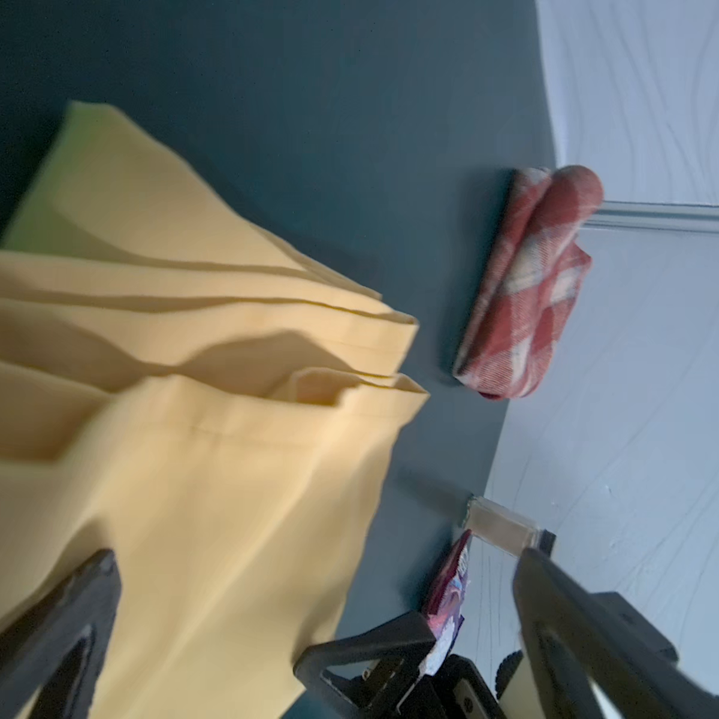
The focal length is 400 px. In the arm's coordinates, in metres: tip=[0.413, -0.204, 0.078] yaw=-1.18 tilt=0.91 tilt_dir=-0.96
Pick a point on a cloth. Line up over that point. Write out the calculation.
Cloth: pixel (538, 263)
Where the gripper would land: (199, 504)
Error right in the image ≈ 0.354 m
Error up in the image ≈ 0.041 m
Image right, in the arm's axes = (cos(yaw), sin(yaw)) = (cos(-1.18), sin(-1.18)) = (0.381, -0.925)
Image up, in the arm's axes = (-sin(yaw), cos(yaw)) = (0.925, 0.381)
Move = error right × image right + error up × image up = 0.354 × (0.381, -0.925) + 0.041 × (0.925, 0.381) = (0.173, -0.312) m
New position = tip + move = (0.413, -0.204) + (0.173, -0.312) = (0.586, -0.516) m
Distance to move = √(0.173² + (-0.312)²) = 0.357 m
Already lined up (within 0.02 m)? 0.357 ≥ 0.02, so no
